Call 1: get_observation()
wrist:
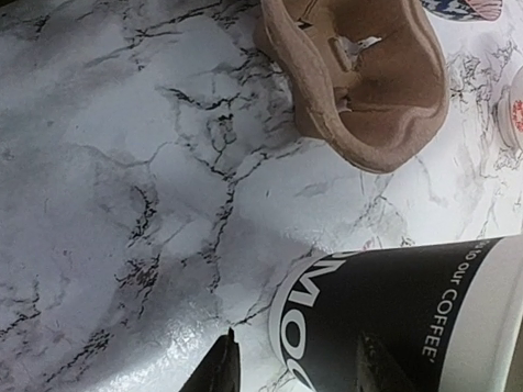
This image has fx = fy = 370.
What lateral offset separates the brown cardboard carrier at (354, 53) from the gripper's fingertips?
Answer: right by 32 mm
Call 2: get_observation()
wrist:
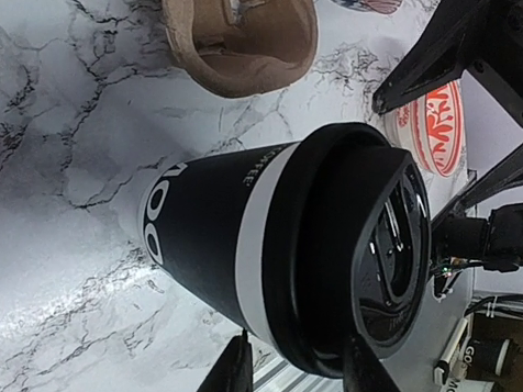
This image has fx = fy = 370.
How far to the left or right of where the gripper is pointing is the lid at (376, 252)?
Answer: right by 23 mm
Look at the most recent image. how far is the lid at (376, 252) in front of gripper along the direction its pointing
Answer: 21 mm
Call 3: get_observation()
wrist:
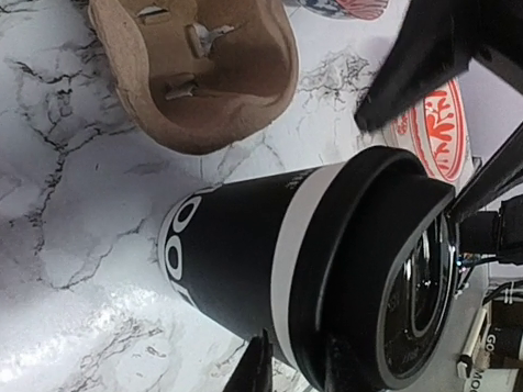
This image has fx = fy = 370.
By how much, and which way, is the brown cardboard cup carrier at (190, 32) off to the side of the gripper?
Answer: left by 58 mm
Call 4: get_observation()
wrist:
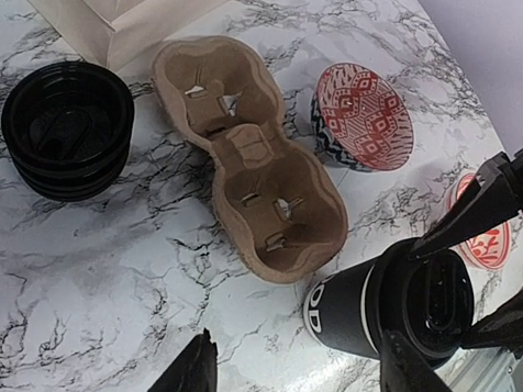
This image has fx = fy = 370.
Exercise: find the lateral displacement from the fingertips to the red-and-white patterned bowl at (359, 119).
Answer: right by 69 mm
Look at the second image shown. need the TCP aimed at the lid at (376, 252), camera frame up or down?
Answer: up
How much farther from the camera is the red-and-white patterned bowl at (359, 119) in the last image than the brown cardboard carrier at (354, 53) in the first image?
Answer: 200 mm
